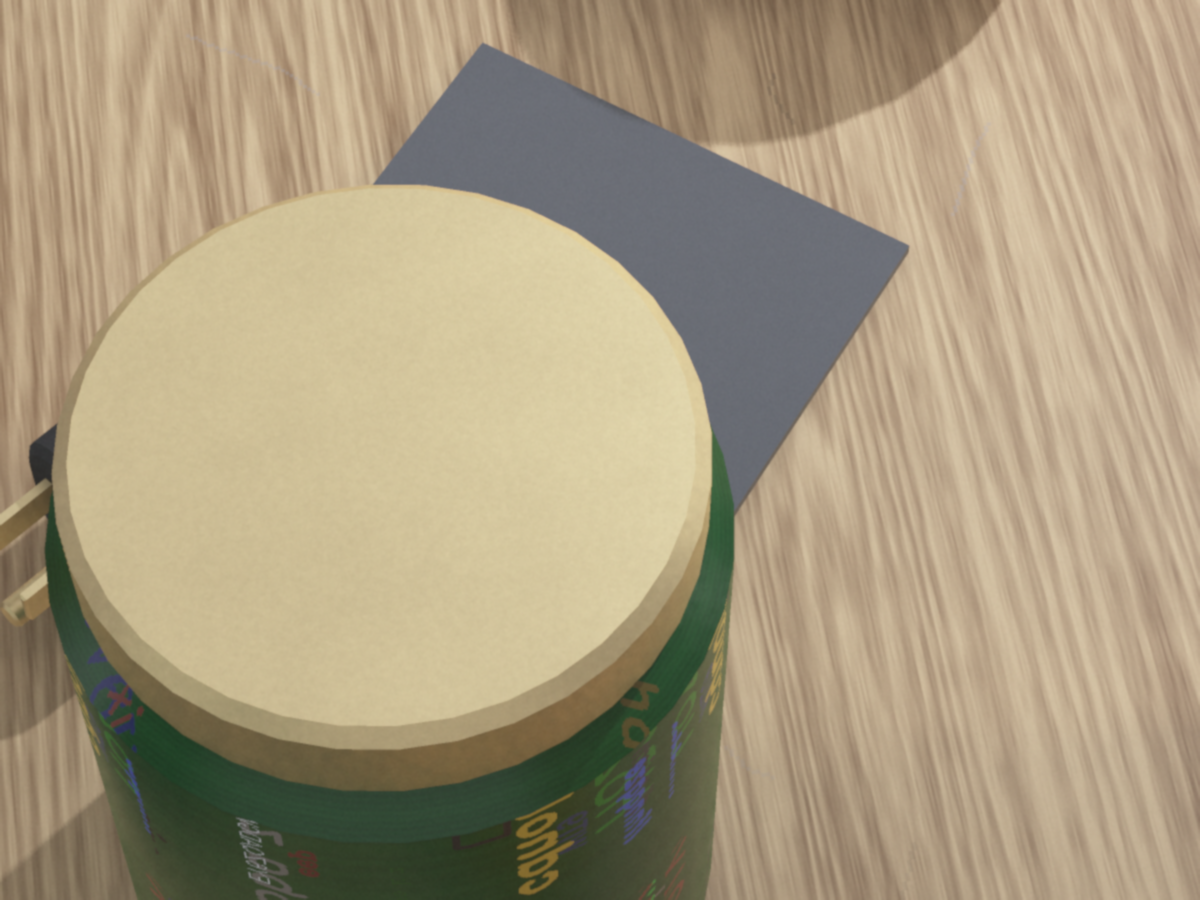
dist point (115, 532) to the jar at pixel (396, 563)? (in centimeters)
Approximately 3.3 cm.
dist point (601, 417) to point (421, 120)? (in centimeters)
Approximately 18.3 cm.
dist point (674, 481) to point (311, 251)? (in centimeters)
Approximately 5.5 cm.
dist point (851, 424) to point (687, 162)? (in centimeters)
Approximately 5.7 cm.
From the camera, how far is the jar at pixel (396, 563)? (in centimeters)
About 38.3 cm from the camera.
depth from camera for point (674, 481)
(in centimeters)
I'd estimate 38.8 cm.
